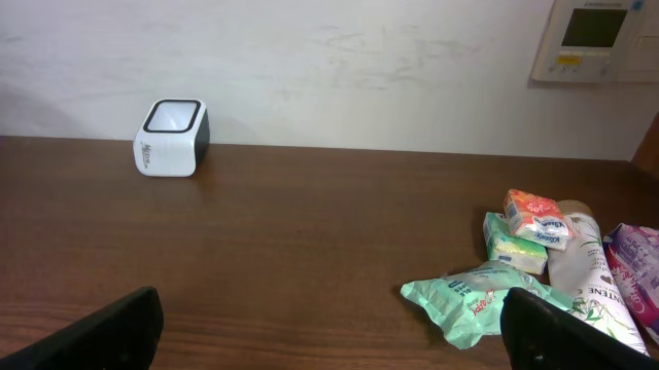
how much do we shift the wrist sideways to center the fingers on the green packet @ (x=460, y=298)
[centimetres] Roughly is fine. Tell me briefly.
Looks like 11 centimetres right.
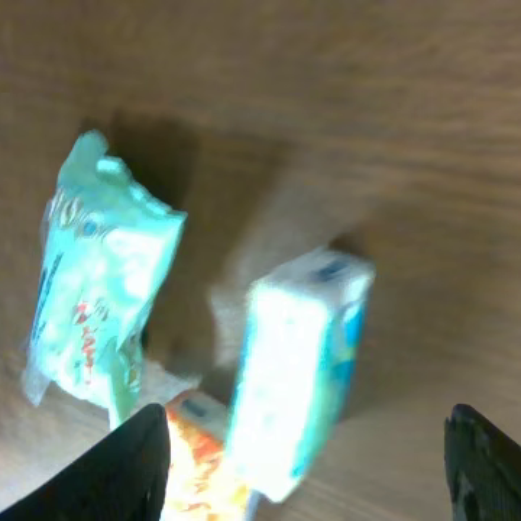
how much do we shift the wrist sideways to center the fingers on the green packet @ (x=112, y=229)
[centimetres] Roughly is fine. Tell me briefly.
Looks like 7 centimetres left.
